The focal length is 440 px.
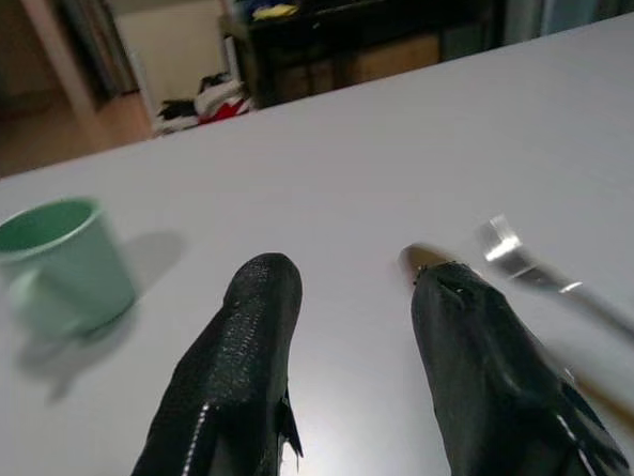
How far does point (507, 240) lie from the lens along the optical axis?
13.11 inches

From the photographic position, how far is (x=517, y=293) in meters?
0.287

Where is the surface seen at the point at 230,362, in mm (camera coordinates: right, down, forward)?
(-12, 18, 62)

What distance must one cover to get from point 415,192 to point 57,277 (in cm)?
30.3

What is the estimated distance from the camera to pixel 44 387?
28.7 centimetres

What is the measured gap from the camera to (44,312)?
0.282 metres

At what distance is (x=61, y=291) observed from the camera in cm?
28.3

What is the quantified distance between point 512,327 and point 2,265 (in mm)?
304

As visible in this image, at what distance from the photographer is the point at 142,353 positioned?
29.9 centimetres

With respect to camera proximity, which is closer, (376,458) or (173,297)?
(376,458)

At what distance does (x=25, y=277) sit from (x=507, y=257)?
0.321 meters

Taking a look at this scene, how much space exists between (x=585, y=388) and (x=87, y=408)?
287 mm

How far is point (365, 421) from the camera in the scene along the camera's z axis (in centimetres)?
23.2

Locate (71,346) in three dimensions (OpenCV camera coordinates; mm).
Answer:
(-177, 78, 315)

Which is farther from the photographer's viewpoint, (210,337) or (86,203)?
(86,203)

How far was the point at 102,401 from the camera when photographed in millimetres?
271

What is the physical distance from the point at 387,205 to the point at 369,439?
0.229 meters

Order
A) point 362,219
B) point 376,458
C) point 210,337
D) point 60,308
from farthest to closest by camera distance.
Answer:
point 362,219 > point 60,308 > point 376,458 > point 210,337

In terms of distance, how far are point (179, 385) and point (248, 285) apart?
20mm

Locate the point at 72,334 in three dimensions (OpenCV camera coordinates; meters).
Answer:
(-0.173, 0.068, 0.309)

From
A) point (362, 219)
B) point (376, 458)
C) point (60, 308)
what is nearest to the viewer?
point (376, 458)

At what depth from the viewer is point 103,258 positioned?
30.3cm

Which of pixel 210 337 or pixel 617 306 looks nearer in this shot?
pixel 210 337
